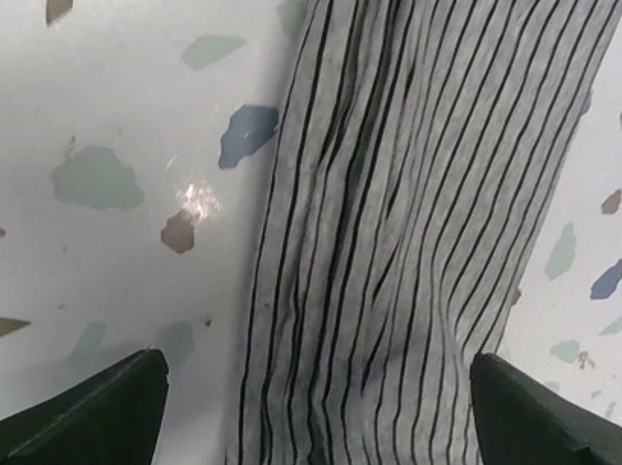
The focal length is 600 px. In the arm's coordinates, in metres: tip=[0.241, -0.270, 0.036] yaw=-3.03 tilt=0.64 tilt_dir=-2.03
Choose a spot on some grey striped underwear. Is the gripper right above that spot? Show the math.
Grey striped underwear: pixel (464, 15)
Where the gripper would land: (302, 346)
Gap right in the image ≈ 0.044 m
Gap up in the image ≈ 0.085 m
Image right, in the arm's axes = (cos(yaw), sin(yaw)) = (cos(-3.03), sin(-3.03)) = (-0.994, -0.111)
Image up, in the arm's axes = (-sin(yaw), cos(yaw)) = (0.111, -0.994)
Move = gap right · image right + gap up · image up = 0.044 · (-0.994, -0.111) + 0.085 · (0.111, -0.994) = (-0.034, -0.089) m
Goal = tip + move = (0.241, -0.270) + (-0.034, -0.089) = (0.207, -0.359) m
Length of the move = √((-0.034)² + (-0.089)²) = 0.095 m
Lined up (within 0.02 m)? 0.095 ≥ 0.02, so no
